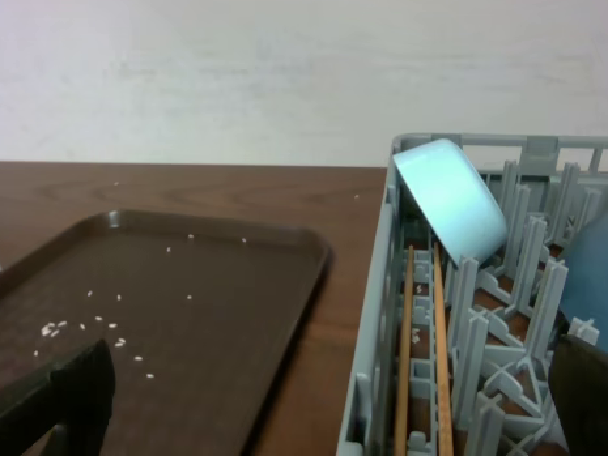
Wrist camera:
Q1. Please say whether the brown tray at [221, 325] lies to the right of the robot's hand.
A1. no

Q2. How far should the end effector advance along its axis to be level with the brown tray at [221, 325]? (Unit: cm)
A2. 20.8 cm

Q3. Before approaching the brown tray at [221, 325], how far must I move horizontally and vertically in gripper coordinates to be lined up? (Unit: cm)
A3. 9.4 cm to the left; 15.4 cm down

